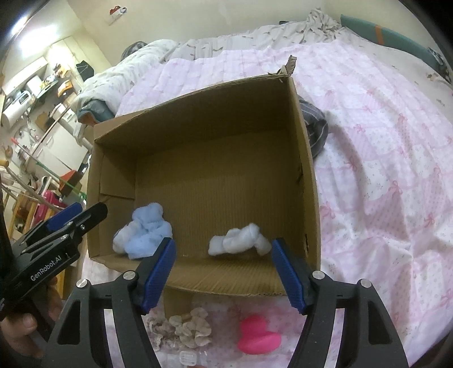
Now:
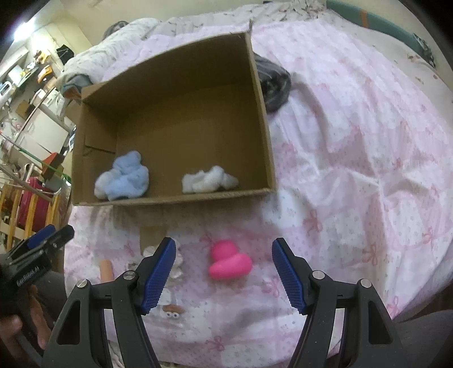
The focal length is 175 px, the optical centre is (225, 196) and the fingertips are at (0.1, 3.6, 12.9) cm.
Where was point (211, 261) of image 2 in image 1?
[239, 332]
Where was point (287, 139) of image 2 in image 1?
[325, 200]
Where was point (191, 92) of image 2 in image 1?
[220, 136]
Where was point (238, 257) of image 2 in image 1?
[267, 331]
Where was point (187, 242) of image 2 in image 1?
[215, 310]
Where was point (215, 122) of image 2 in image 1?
[248, 175]
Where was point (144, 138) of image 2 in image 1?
[166, 188]
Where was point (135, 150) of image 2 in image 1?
[156, 201]
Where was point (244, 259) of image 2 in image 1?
[273, 333]
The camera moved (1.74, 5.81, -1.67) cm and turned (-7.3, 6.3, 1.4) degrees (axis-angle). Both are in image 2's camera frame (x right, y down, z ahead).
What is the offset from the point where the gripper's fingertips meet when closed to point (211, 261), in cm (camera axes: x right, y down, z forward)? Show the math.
In image 1: (239, 332)
Lens distortion: too large to triangulate
Depth ≈ 19.2 cm
Right of the camera ≈ -1.6 cm
Down from the camera ≈ 7.6 cm
Offset = (right, down, depth) - fingertips = (-1.6, 7.6, 19.2) - (0.1, 3.6, 12.9) = (-1.7, 4.0, 6.3) cm
Between the fingers? no
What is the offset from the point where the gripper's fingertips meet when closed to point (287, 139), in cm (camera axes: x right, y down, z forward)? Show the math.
In image 1: (325, 200)
Lens distortion: too large to triangulate
Depth ≈ 23.0 cm
Right of the camera ≈ 9.0 cm
Down from the camera ≈ -8.2 cm
Offset = (right, down, depth) - fingertips = (9.0, -8.2, 23.0) - (0.1, 3.6, 12.9) = (8.9, -11.8, 10.1) cm
Between the fingers? no
